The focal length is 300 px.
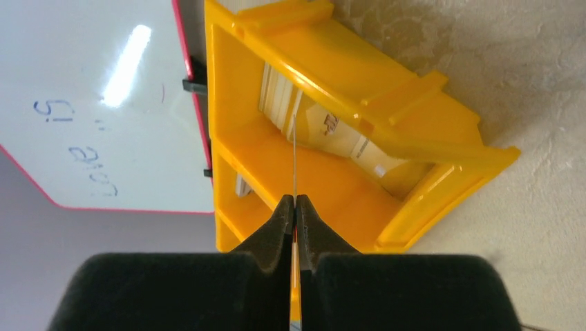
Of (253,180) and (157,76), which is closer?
(253,180)

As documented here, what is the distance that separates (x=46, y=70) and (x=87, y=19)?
94 mm

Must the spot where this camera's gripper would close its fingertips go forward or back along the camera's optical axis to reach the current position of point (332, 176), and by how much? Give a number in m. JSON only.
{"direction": "forward", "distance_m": 0.097}

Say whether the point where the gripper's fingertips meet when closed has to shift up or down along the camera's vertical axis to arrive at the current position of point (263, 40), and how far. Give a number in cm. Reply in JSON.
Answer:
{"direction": "up", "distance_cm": 8.2}

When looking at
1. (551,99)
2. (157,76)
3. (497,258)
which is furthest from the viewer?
(157,76)

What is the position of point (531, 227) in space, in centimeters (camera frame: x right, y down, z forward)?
(14.0, 3.4, 17.8)

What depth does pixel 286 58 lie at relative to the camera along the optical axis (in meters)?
0.15

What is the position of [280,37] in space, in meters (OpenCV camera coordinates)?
(-0.010, -0.075, 0.169)

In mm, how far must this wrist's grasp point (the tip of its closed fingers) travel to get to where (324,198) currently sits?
87

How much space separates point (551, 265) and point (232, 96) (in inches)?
9.43

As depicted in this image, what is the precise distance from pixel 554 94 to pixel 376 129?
0.298ft

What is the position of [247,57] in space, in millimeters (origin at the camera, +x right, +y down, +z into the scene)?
(-36, -80, 212)

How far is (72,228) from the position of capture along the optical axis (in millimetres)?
566

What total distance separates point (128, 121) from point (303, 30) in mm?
311

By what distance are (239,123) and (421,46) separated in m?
0.15

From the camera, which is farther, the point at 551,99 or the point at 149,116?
the point at 149,116

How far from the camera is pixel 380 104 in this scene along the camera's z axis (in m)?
0.14

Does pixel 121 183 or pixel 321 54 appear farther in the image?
pixel 121 183

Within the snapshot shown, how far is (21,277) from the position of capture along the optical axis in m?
0.52

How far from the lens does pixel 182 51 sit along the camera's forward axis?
32.3 centimetres

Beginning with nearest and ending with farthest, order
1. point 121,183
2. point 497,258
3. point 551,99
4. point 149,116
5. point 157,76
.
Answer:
point 551,99, point 497,258, point 157,76, point 149,116, point 121,183

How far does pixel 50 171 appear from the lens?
1.535 ft

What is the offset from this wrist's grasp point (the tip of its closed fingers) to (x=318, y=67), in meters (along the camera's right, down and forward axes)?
(0.012, -0.069, 0.006)

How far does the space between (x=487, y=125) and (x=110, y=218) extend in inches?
26.10

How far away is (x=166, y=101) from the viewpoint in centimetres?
36.9

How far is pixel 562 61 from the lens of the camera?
133 millimetres

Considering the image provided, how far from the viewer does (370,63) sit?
0.18m
